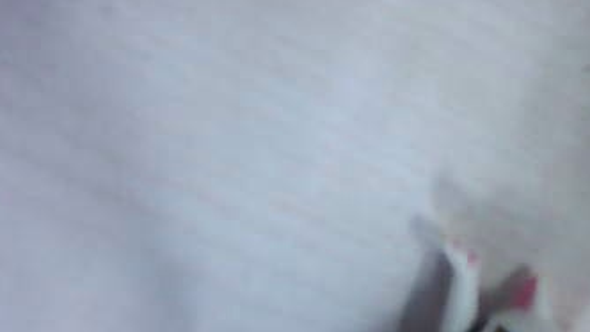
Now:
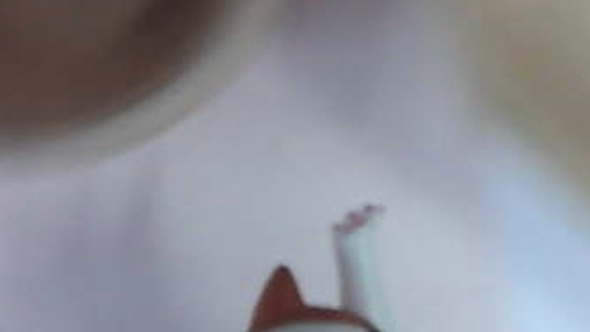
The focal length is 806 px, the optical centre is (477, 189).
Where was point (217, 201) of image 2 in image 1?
out of view
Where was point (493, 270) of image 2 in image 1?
out of view
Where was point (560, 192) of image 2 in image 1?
out of view
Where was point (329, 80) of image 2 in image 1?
out of view
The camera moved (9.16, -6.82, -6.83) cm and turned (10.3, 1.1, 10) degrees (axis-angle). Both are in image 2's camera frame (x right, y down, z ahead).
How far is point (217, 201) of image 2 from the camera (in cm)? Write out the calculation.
Same point in image 1: out of view, so can't triangulate
Depth by eye ≈ 17.3 cm
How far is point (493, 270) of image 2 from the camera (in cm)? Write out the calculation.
Same point in image 1: out of view, so can't triangulate
Depth by eye ≈ 18.3 cm
